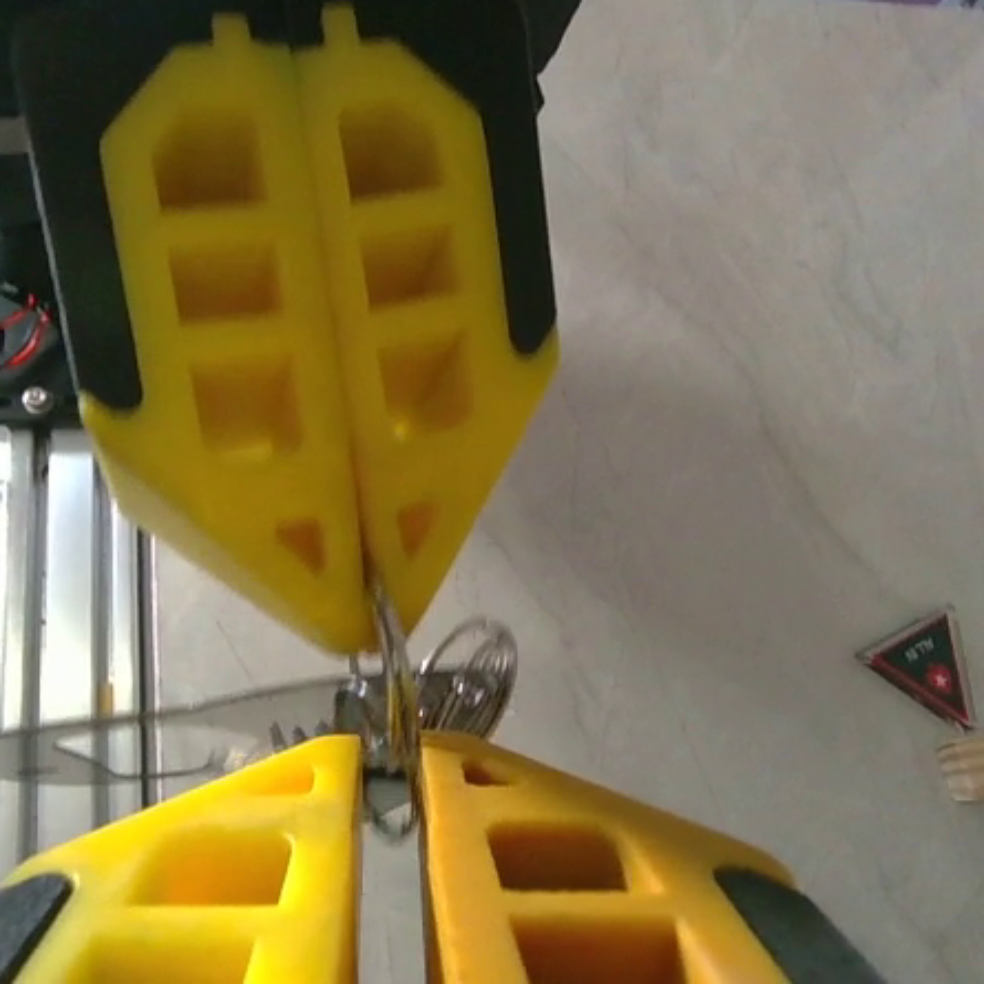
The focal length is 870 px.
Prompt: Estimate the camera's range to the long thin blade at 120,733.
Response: The range from the camera to the long thin blade at 120,733 is 385 millimetres.

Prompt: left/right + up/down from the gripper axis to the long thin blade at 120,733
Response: To line the gripper up with the long thin blade at 120,733 in its own frame, it should move 115 millimetres to the left and 208 millimetres down.

